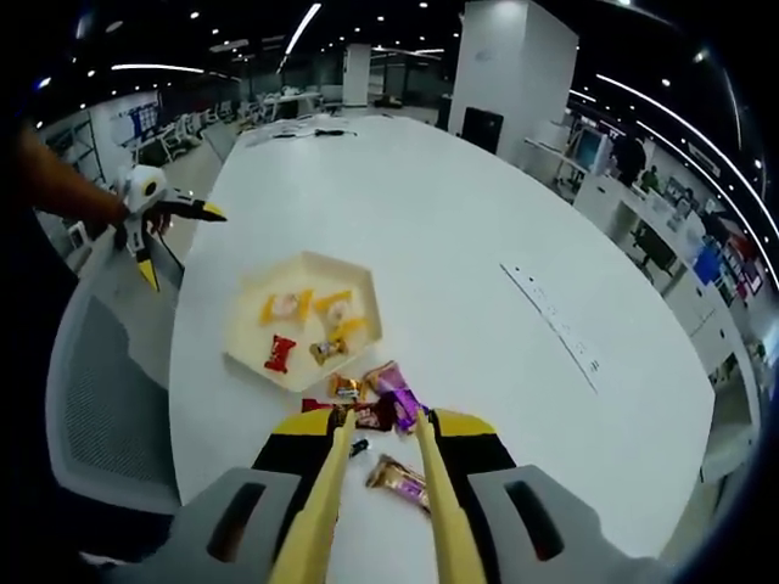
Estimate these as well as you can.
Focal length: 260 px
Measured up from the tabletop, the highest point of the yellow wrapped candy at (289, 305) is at 1.2 in.
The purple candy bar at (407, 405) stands 0.8 in high.
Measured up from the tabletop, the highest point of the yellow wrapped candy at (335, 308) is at 1.2 in.
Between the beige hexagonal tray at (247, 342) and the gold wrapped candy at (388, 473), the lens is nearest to the gold wrapped candy.
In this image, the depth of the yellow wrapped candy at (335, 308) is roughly 12.6 in.
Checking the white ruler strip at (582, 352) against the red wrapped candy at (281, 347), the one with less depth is the red wrapped candy.
